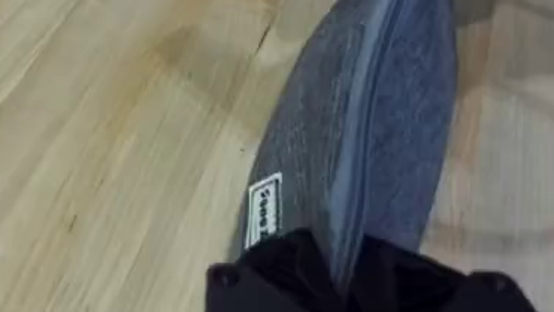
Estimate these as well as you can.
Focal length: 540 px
[request] At what distance from the camera does point (100, 30) appear in inches? Leave out the unit.
[reply] 14
[request] Calculate the distance from point (175, 42) to point (268, 111). (in inches) Leave out the unit.
[reply] 3
[request] Identify the one closer to the camera: point (208, 117) or point (75, 212).
[reply] point (75, 212)
[request] So is point (175, 42) further from the camera than 8.7 inches, would you say?
[reply] Yes.
[request] Okay, point (159, 242) versus point (268, 111): which one's closer to the camera?
[reply] point (159, 242)
[request] Guess how far point (66, 145) is from the lens. (in inches) Leave out the unit.
[reply] 12
[request] Length of the straight line joining point (100, 30) and point (159, 242) in inches? Leave out the unit.
[reply] 7
